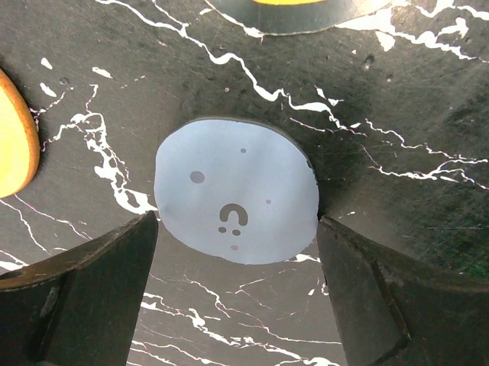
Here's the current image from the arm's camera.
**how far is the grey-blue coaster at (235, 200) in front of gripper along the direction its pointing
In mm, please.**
6

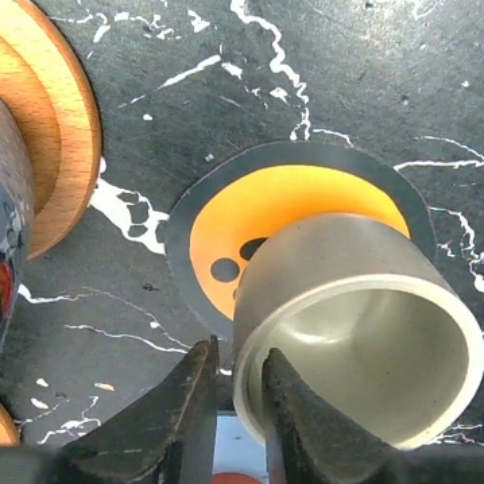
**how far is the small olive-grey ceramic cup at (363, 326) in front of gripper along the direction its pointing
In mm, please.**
26

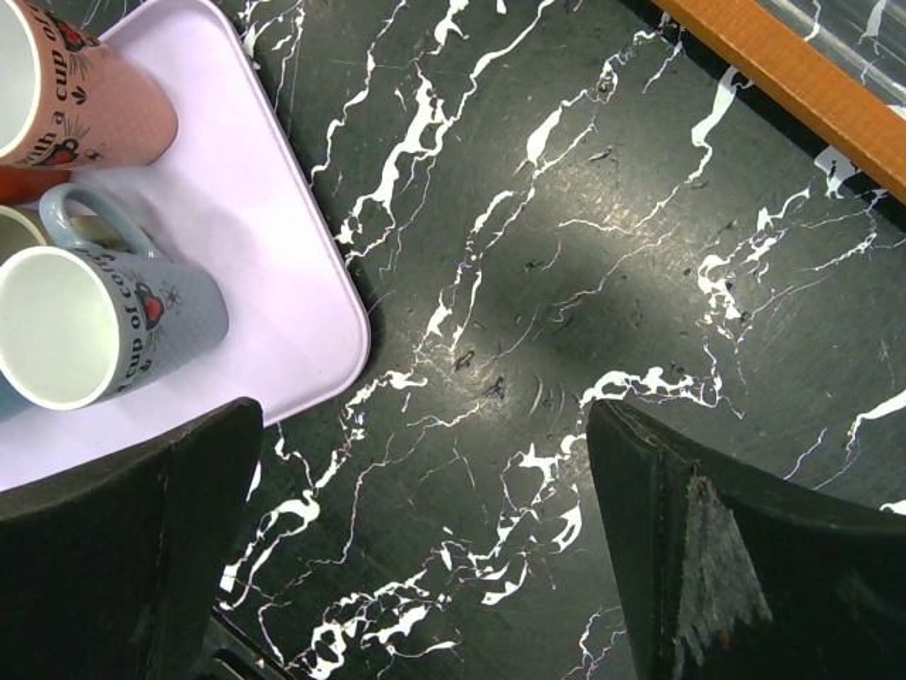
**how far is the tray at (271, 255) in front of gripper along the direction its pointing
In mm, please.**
146

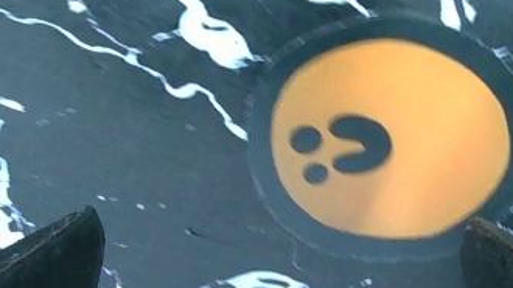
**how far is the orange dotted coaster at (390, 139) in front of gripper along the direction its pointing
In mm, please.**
42

